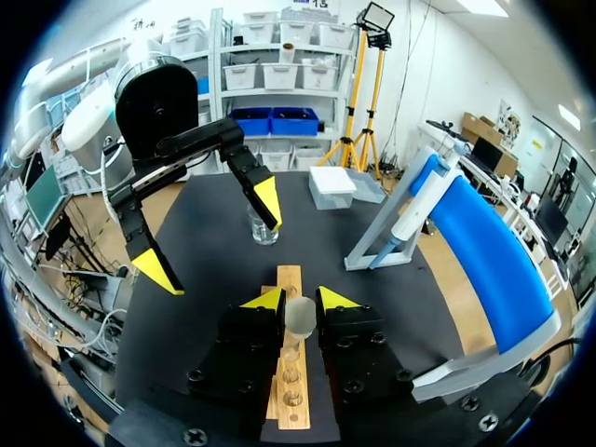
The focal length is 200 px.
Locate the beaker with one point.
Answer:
[263, 226]

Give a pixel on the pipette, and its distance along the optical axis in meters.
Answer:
[421, 200], 0.204 meters

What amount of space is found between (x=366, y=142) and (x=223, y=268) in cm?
190.5

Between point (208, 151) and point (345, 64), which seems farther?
point (345, 64)

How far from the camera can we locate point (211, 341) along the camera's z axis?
0.261m

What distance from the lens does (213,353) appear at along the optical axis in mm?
60

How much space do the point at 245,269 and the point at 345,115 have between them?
5.365 ft

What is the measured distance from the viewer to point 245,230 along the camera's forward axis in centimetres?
46.2

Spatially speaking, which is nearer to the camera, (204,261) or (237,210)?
(204,261)

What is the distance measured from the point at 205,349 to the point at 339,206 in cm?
47.0

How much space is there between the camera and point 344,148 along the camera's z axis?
1668 mm

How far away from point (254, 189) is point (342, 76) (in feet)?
6.779

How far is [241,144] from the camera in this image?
16.3 centimetres

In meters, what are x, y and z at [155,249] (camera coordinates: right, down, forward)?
(-0.103, 0.022, 0.109)

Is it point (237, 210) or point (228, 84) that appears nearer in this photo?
point (237, 210)

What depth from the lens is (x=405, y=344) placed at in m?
0.266

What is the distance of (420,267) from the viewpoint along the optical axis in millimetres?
396

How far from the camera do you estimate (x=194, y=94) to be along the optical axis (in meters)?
0.112

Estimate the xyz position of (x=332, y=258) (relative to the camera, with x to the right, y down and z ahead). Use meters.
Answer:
(0.067, 0.087, 0.415)
